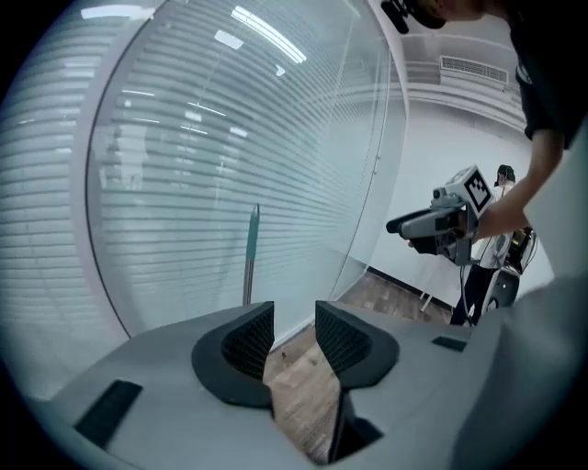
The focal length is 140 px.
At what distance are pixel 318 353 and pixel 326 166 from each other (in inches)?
38.29

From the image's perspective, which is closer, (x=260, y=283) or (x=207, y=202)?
(x=207, y=202)

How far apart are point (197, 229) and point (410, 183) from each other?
224.4 centimetres

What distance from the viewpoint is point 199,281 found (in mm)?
288

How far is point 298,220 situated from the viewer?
18.08 inches

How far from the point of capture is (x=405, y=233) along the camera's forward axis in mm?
181

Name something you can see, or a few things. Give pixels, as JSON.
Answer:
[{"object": "broom handle", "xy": [250, 257]}]

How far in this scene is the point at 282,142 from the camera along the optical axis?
0.31 metres

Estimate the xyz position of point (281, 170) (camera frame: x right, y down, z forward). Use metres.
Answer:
(-0.037, -0.168, 0.342)

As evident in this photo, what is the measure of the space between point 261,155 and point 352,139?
45.6cm

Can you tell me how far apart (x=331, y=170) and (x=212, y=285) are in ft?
1.76

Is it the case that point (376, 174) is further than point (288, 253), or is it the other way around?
point (376, 174)

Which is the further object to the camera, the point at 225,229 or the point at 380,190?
the point at 380,190

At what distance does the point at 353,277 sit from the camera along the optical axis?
1398mm

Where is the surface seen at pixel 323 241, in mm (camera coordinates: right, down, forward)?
(129, 34, 634)

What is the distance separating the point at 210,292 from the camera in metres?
0.32

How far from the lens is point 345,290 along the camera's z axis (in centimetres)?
136.2

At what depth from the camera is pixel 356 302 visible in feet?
4.01
